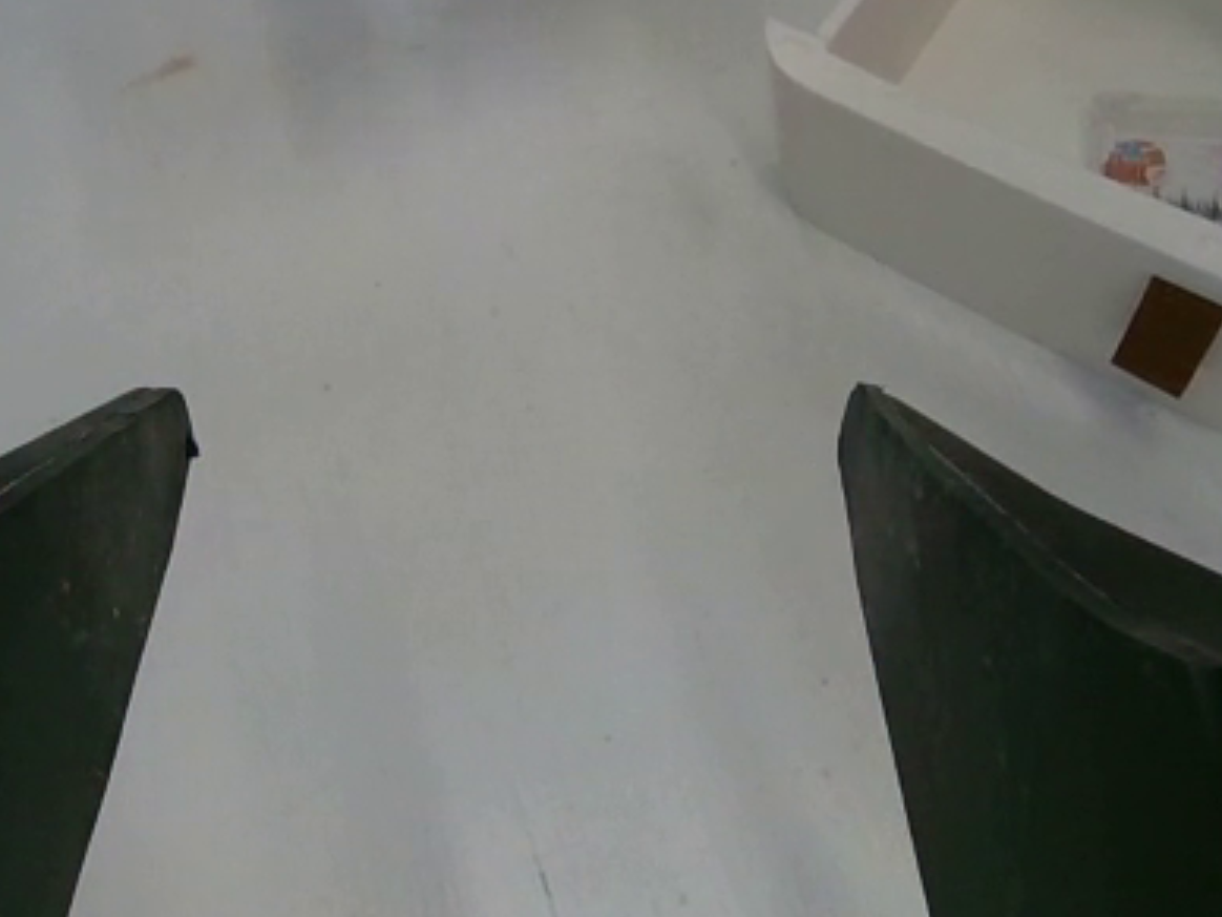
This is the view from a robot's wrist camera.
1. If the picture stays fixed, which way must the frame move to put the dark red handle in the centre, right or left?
right
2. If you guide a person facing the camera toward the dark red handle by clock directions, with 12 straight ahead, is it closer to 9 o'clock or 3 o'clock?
9 o'clock
